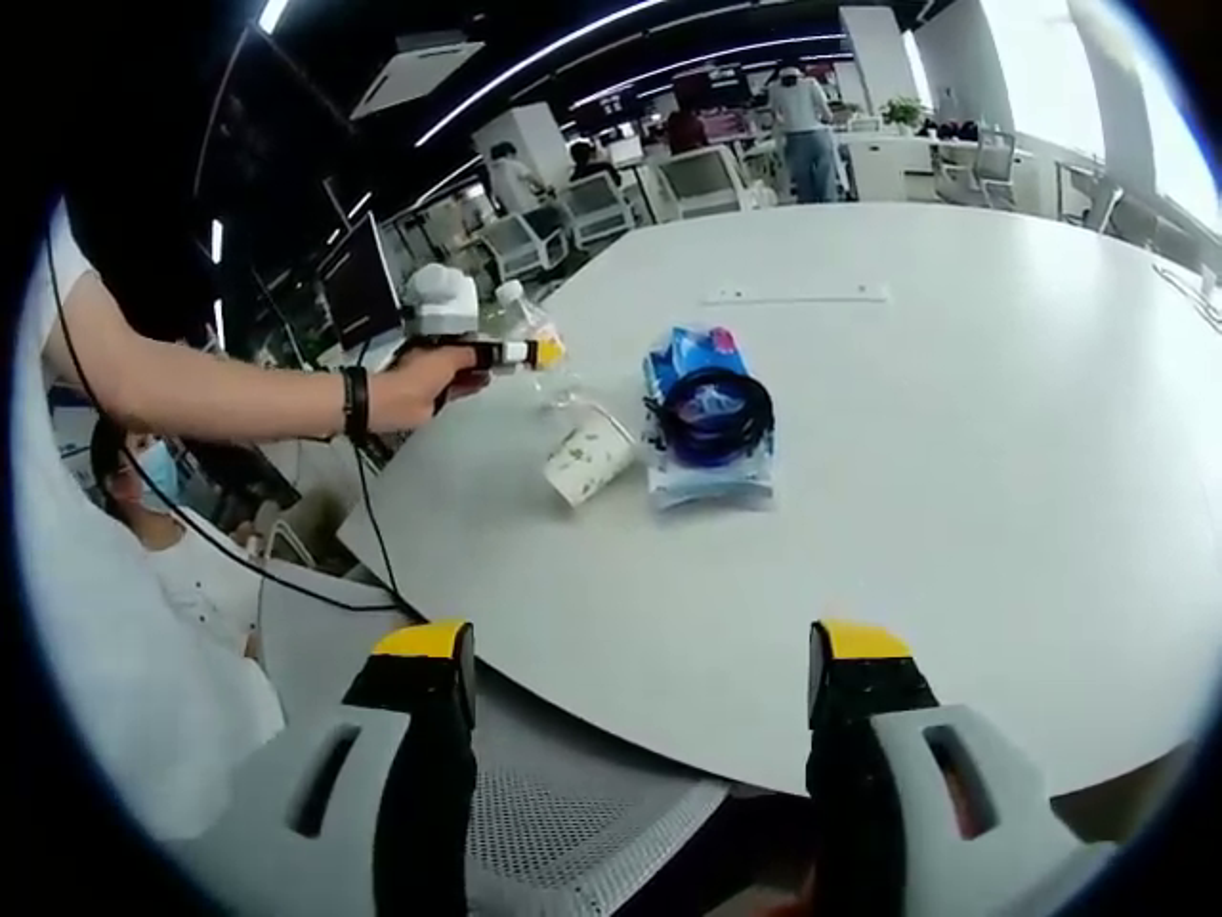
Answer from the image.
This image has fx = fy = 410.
How long would the white paper cup be if I held it up to a ruler (millimetres)? Reply in plain English.
=> Measured along its longest side, the white paper cup is about 82 mm.
Distance from the bottle near <527, 323> to the white paper cup near <600, 447> (millimetres)? Reply in plain English.
=> The white paper cup near <600, 447> and the bottle near <527, 323> are 210 mm apart.
how wide would u say the white paper cup is
I need it in millimetres. Reply in plain English.
=> A grasp on the white paper cup requires a jaw opening of about 56 mm.
